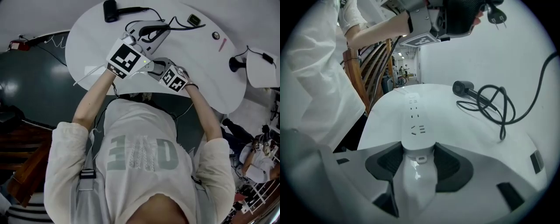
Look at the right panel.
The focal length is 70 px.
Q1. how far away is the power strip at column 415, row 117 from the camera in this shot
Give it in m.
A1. I'd say 0.116m.

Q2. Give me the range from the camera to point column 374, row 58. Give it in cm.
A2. The camera is 116.6cm from point column 374, row 58.

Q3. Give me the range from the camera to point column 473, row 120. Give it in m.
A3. Around 0.159m.

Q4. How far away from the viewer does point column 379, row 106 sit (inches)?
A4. It's about 9.0in away.

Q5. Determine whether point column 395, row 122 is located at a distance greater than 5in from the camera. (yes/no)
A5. Yes.

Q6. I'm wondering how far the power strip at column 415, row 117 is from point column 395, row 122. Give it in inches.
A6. Somewhere around 2.9in.

